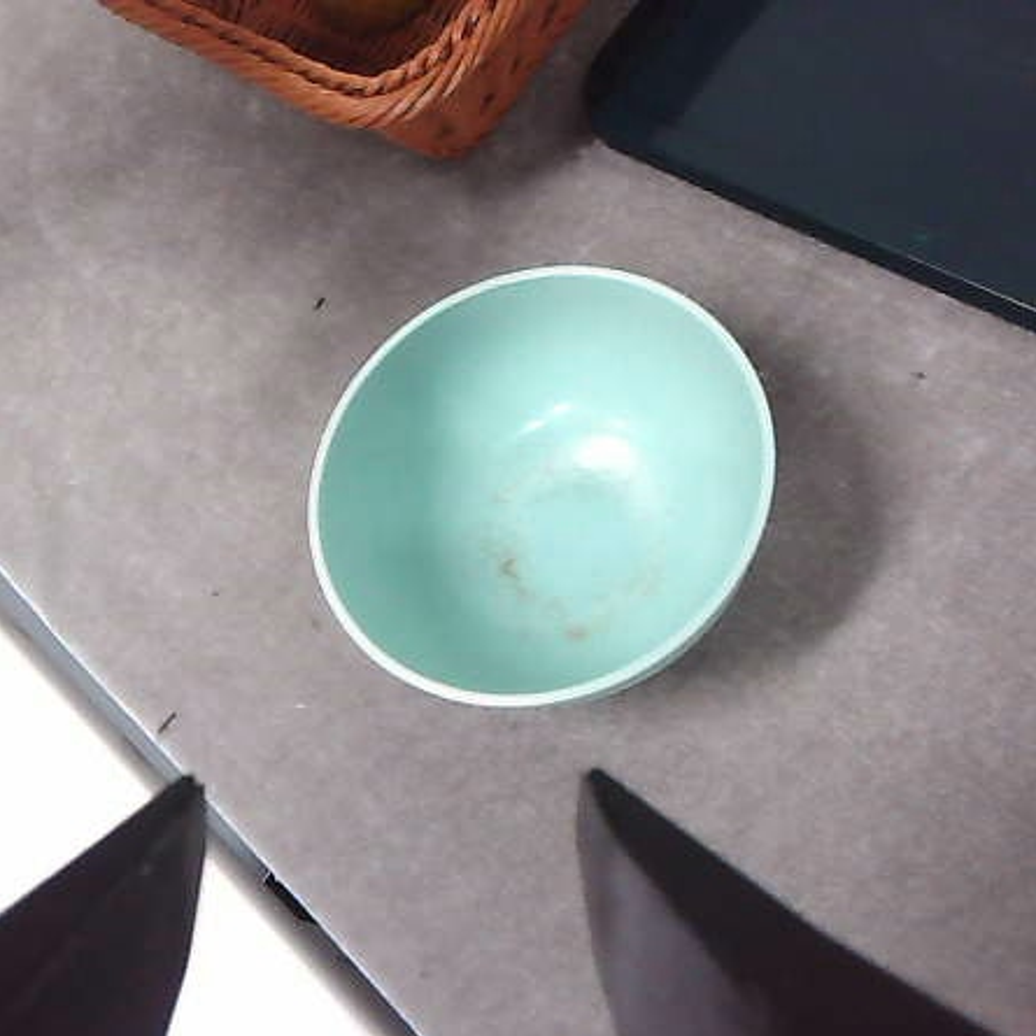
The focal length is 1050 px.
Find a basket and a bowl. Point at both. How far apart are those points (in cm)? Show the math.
Basket: at (431, 82), depth ≈ 31.5 cm
Bowl: at (541, 478), depth ≈ 32.0 cm
Difference across the image ≈ 12.3 cm
Depth difference = 32.0 - 31.5 = 0.5 cm
Distance = √(difference across the image² + depth difference²) = √(12.3² + 0.5²) = 12.3 cm
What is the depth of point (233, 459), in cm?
37.4
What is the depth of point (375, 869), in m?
0.30
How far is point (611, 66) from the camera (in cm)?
36.3
